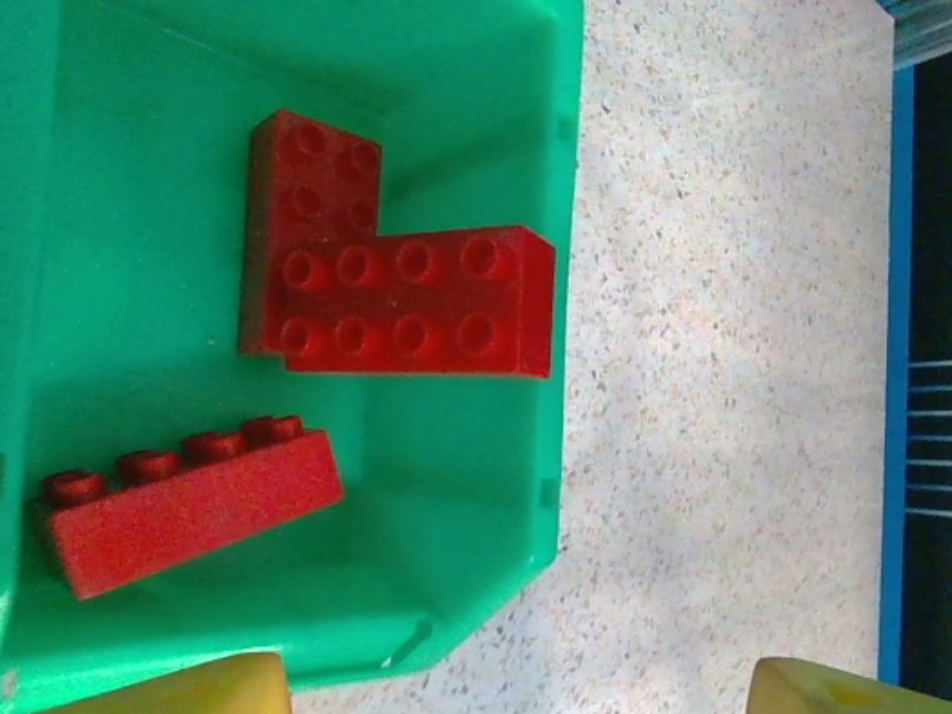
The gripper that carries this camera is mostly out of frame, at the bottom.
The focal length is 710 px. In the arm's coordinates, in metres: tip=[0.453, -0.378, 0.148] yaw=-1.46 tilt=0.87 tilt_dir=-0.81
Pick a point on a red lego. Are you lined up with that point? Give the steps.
Red lego: pixel (242, 482)
Where the gripper would land if it went straight down: (216, 578)
Offset right in the image ≈ 0.002 m
Offset up in the image ≈ 0.024 m
Image right, in the arm's axes = (cos(yaw), sin(yaw)) = (cos(-1.46), sin(-1.46)) = (0.111, -0.994)
Image up, in the arm's axes = (-sin(yaw), cos(yaw)) = (0.994, 0.111)
Move = offset right · image right + offset up · image up = 0.002 · (0.111, -0.994) + 0.024 · (0.994, 0.111) = (0.024, 0.001) m
Target = tip + move = (0.453, -0.378) + (0.024, 0.001) = (0.477, -0.377) m
Distance to move = √(0.024² + 0.001²) = 0.024 m
Lined up (within 0.02 m)? 0.024 ≥ 0.02, so no
